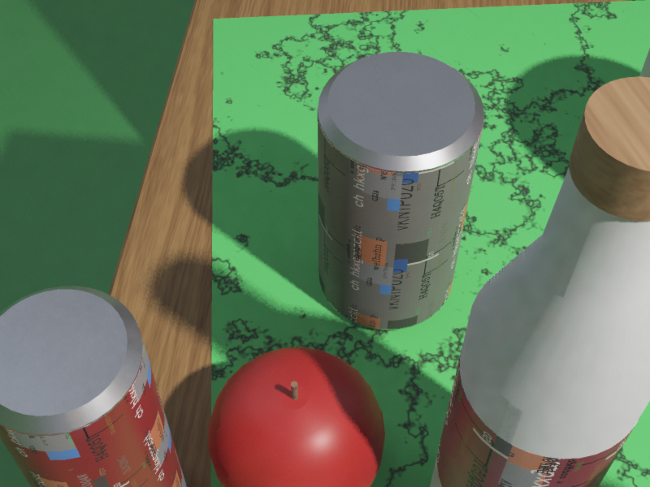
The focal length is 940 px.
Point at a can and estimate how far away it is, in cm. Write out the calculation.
Position in the image: (394, 185)
Edge pixels: (318, 191), (470, 191)
Size in the image = 470 − 318 = 152 px
Real size ≈ 6.3 cm
Distance = focal length × real size / size in the image = 940 × 6.3 / 152 = 39.0 cm
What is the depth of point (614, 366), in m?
0.26
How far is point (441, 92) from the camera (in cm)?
37.3
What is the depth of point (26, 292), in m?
1.19
